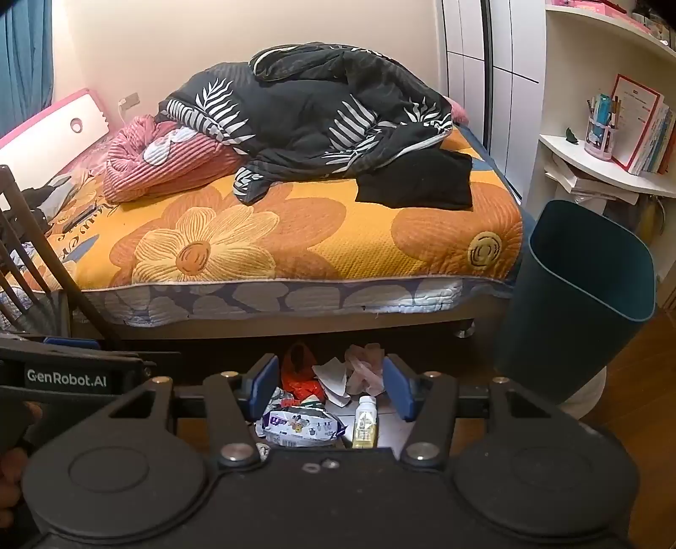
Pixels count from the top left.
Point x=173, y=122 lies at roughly 0.696 m from the camera.
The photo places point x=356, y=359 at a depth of 0.683 m.
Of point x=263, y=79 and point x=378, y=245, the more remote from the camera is point x=263, y=79.
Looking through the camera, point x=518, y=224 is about 0.501 m away.
